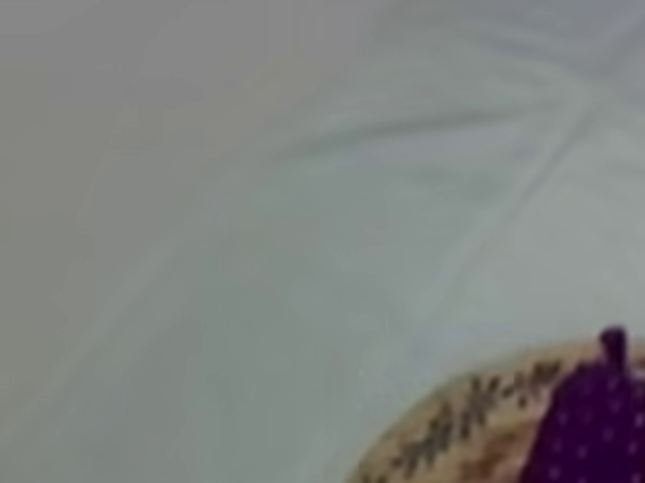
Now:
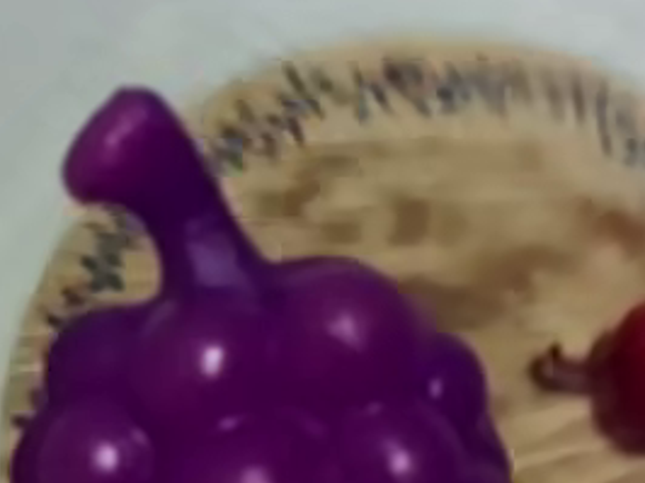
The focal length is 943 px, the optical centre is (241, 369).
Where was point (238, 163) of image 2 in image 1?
[442, 446]
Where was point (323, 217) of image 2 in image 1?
[502, 474]
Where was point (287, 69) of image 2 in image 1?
[472, 379]
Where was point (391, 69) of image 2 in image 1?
[539, 371]
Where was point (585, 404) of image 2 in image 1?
out of view
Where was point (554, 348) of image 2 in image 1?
out of view
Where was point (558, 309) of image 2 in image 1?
out of view
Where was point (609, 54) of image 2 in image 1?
out of view
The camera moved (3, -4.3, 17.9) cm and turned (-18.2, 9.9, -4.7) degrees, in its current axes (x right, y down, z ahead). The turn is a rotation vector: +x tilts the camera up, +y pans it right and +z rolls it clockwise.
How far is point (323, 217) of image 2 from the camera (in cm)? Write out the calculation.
Same point in image 1: (502, 474)
Lens distortion: too large to triangulate
Depth by eye ≈ 35.6 cm
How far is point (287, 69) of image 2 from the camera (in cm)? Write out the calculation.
Same point in image 1: (472, 379)
Lens distortion: too large to triangulate
Depth by eye ≈ 36.2 cm
